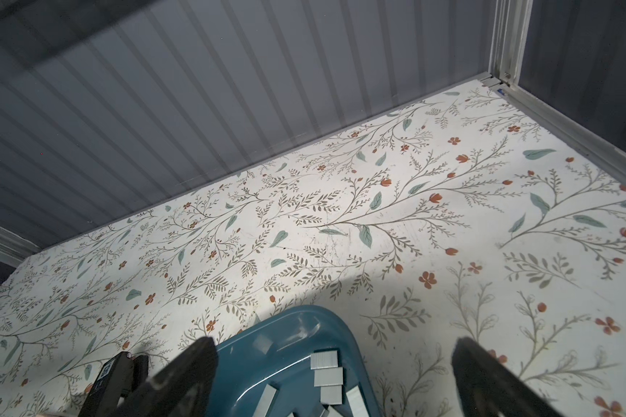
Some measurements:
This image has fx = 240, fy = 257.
Sorting the image centre and the black stapler at pixel column 109, row 380 by x ascending, which comes first, the object or the centre?
The object

Would the centre of the photo get closer to the black stapler at pixel column 109, row 380 if the black stapler at pixel column 109, row 380 were nudged slightly leftward?
No

